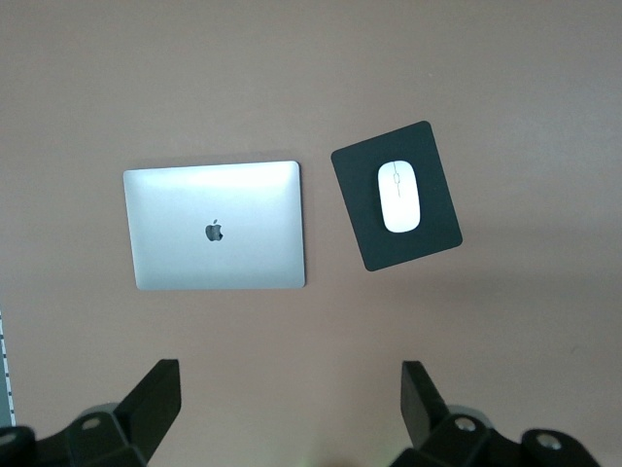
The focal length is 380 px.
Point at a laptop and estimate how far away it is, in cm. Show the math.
Location: (212, 228)
Edge pixels: (130, 232), (302, 224)
Apparent size = √((302 - 130)² + (232 - 224)²) = 172 px
Physical size ≈ 30.4 cm
Depth = focal length × physical size / apparent size = 380 × 30.4 / 172 = 67.2 cm
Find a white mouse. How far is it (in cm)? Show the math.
Location: (396, 175)
Edge pixels: (394, 162), (404, 232)
Apparent size = √((404 - 394)² + (232 - 162)²) = 71 px
Physical size ≈ 11.0 cm
Depth = focal length × physical size / apparent size = 380 × 11.0 / 71 = 58.9 cm
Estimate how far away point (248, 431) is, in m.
0.705
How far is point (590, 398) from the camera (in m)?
0.634
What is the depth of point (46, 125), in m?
0.649
